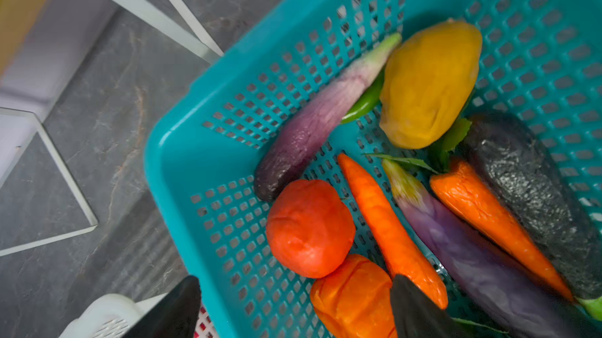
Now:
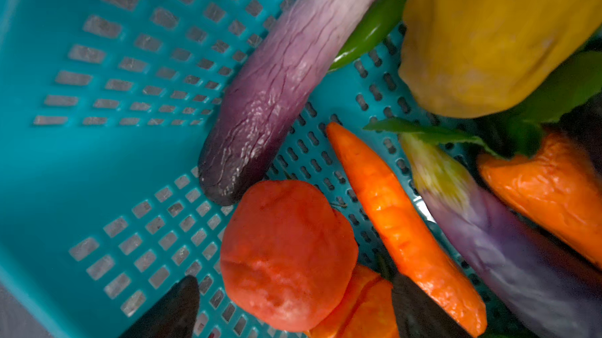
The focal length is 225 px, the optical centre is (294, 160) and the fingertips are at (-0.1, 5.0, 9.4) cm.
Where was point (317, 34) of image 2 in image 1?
[337, 101]
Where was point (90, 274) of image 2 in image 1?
[198, 212]
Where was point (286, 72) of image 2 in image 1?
[320, 117]
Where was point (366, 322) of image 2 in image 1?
[360, 280]
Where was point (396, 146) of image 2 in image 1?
[381, 172]
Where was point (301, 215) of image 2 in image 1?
[322, 194]
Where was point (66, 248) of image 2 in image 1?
[189, 194]
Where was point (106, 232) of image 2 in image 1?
[205, 194]
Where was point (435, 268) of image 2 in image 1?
[406, 249]
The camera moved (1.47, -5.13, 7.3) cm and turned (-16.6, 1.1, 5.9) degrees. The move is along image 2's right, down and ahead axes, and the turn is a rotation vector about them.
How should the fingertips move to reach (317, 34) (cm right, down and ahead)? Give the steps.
In image 1: (337, 101)
Lens distortion: small, but non-square pixels can throw off triangulation
Depth ≈ 8.9 cm
Right of the camera ≈ 0.9 cm
Down from the camera ≈ -4.7 cm
From the fingertips = (right, down, depth) - fingertips = (0.9, -4.7, 8.9) - (-0.1, 5.0, 9.4) = (1.0, -9.7, -0.5) cm
Between the fingers? no
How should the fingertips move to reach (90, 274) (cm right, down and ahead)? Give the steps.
In image 1: (198, 212)
Lens distortion: small
With the camera's turn undone = (198, 212) rotated by (16.6, -1.1, -5.9) degrees = (198, 156)
Shift in y = 156 - 274 = -118 px
Pixels from centre = 156 - 160 = -4 px
Depth = (focal length * move down - pixels from centre * move ahead) / shift = (225 * (-5.13) - (-4) * 7.3) / (-118) = (-1154.25 - (-29.2)) / (-118) = -1125.05 / (-118) = 9.5 cm
Right of the camera ≈ -8.7 cm
Down from the camera ≈ 4.5 cm
From the fingertips = (right, down, depth) - fingertips = (-8.7, 4.5, 9.5) - (-0.1, 5.0, 9.4) = (-8.6, -0.5, 0.1) cm
Between the fingers? no
